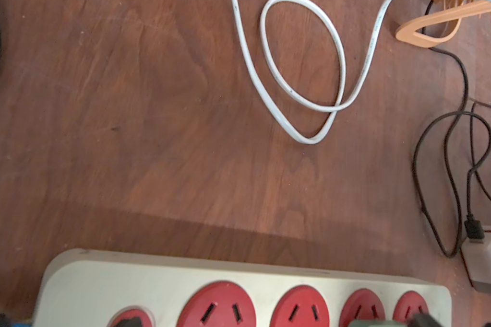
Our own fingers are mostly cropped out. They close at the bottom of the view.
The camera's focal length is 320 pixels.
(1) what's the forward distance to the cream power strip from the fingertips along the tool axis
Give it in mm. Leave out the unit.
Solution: 28
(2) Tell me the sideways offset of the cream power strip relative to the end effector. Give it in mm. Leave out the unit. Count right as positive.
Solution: -13
